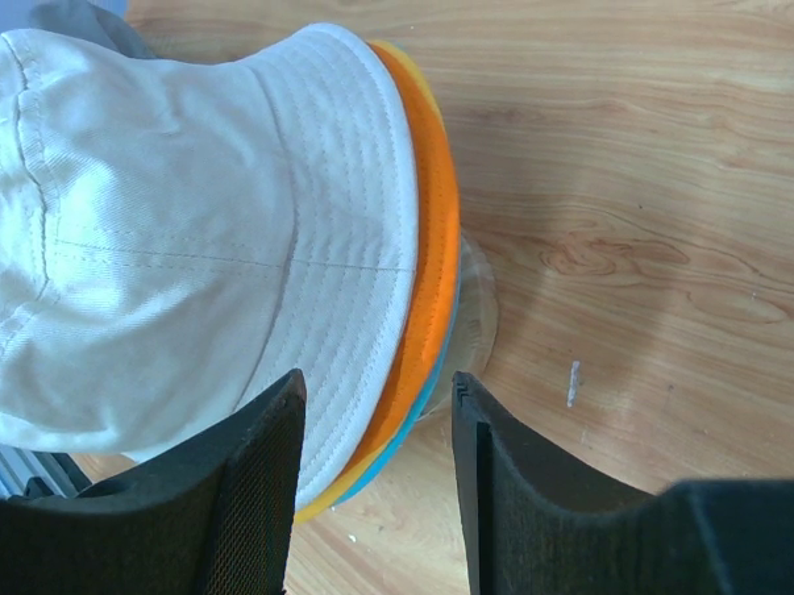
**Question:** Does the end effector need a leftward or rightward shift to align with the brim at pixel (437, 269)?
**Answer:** right

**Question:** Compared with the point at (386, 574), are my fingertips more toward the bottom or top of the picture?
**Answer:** top

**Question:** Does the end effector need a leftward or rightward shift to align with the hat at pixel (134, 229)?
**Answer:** left

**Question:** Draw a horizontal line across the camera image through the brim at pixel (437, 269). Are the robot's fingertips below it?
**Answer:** yes

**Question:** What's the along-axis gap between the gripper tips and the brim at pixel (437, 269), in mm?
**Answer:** 73 mm

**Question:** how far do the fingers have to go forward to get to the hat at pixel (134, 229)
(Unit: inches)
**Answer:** 1.9 in

